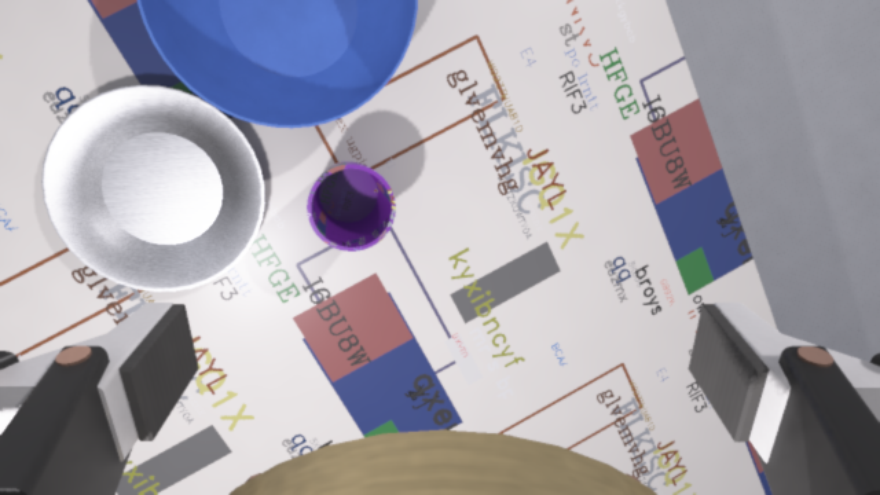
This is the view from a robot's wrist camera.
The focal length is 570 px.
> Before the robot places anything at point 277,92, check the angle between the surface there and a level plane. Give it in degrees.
50
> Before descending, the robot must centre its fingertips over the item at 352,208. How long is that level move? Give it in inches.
1.1
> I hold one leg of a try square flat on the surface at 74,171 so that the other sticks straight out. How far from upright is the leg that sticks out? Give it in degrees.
29
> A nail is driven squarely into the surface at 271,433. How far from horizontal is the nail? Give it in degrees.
90
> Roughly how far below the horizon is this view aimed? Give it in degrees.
73
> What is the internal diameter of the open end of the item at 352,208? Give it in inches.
2.3
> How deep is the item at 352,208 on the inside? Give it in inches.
3.2
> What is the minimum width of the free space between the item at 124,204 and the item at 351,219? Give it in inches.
1.6
